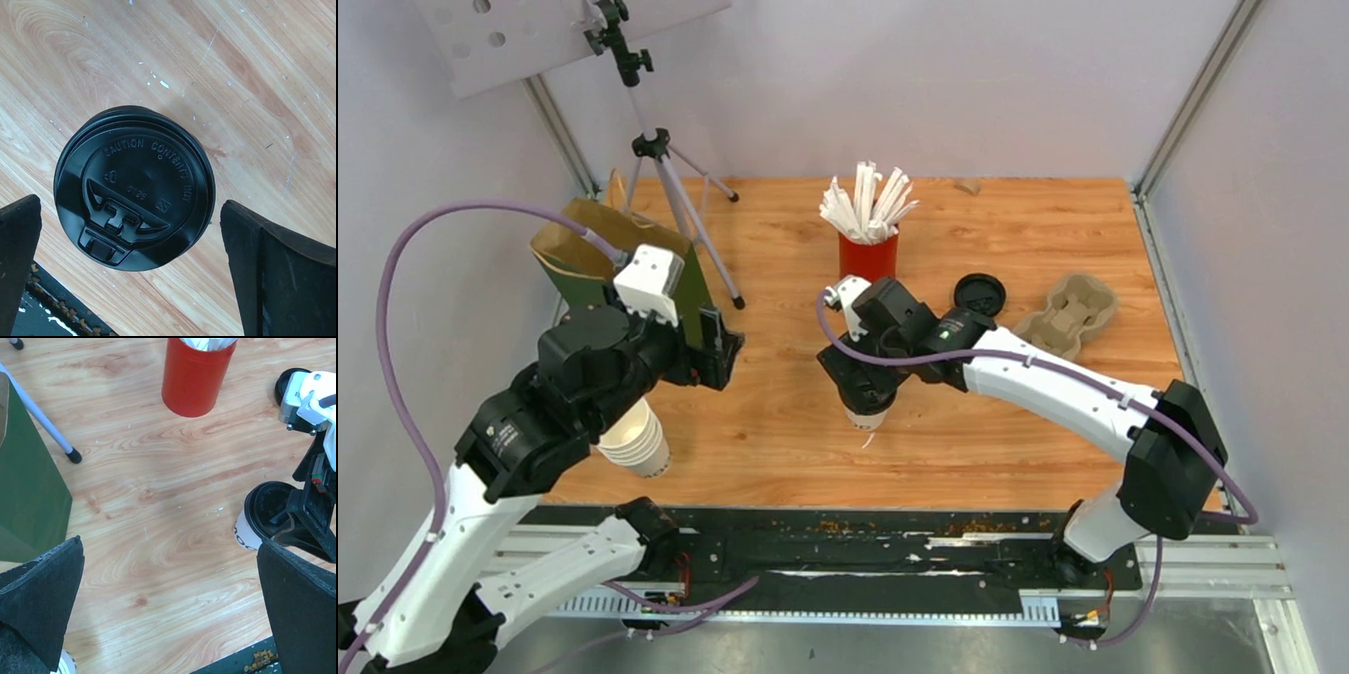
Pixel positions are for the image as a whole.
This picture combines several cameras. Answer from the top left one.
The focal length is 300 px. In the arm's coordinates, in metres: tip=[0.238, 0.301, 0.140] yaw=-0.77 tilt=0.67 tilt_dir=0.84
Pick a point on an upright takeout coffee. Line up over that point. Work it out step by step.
Upright takeout coffee: at (134, 188)
Going straight down, the gripper lands at: (131, 198)
Error right in the image ≈ 0.002 m
Error up in the image ≈ 0.006 m
Image right, in the arm's axes = (cos(yaw), sin(yaw)) = (cos(-0.77), sin(-0.77)) = (0.718, -0.696)
Image up, in the arm's axes = (-sin(yaw), cos(yaw)) = (0.696, 0.718)
Move = error right × image right + error up × image up = 0.002 × (0.718, -0.696) + 0.006 × (0.696, 0.718) = (0.006, 0.003) m
Target = tip + move = (0.238, 0.301) + (0.006, 0.003) = (0.244, 0.304) m
Distance to move = √(0.006² + 0.003²) = 0.007 m
Lined up before moving (within 0.02 m)? 0.007 < 0.02, so yes
